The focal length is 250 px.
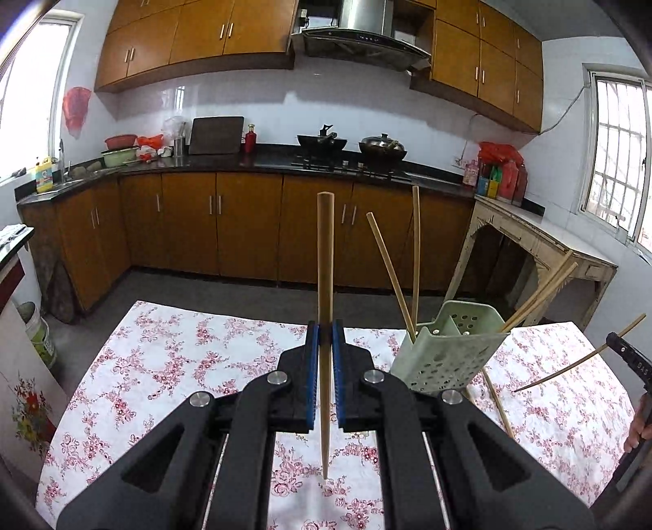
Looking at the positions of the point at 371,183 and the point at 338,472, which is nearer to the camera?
the point at 338,472

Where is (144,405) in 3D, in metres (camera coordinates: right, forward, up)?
(-0.244, 0.232, -0.188)

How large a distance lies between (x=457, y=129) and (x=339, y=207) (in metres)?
1.331

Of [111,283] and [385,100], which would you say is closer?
[111,283]

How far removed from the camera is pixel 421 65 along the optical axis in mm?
1211

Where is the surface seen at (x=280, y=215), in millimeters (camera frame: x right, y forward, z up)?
(-256, 1392, 283)

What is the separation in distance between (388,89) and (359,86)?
22.2cm

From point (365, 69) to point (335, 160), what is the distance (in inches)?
33.14

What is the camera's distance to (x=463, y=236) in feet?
4.938

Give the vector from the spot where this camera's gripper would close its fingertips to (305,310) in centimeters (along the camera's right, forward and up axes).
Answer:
(-11.8, 134.6, -23.4)

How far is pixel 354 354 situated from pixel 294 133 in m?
1.891

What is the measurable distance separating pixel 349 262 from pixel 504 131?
1.942 m

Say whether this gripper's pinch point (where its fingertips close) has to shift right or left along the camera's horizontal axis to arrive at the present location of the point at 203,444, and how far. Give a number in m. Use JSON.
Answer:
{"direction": "left", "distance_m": 0.034}

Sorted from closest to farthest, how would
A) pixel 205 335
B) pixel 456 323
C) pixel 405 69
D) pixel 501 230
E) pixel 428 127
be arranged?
1. pixel 456 323
2. pixel 205 335
3. pixel 501 230
4. pixel 405 69
5. pixel 428 127

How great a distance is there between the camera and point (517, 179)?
1.501 m

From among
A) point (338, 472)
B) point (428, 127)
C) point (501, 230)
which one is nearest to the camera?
point (338, 472)

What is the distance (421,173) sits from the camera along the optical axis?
6.046 feet

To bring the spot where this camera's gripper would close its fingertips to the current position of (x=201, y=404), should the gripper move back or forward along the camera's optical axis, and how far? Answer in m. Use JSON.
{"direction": "back", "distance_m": 0.068}

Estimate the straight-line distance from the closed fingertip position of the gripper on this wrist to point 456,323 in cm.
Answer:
26.0

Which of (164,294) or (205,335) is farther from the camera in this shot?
(164,294)

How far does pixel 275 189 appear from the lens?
131.8 centimetres

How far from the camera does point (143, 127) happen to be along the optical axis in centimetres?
149.3

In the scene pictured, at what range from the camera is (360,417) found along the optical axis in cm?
6.4

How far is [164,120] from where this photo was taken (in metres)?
1.456

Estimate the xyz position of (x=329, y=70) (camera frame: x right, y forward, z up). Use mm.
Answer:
(30, 1451, 1437)

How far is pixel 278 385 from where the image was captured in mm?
74

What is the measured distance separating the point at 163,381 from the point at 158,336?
3.80 inches
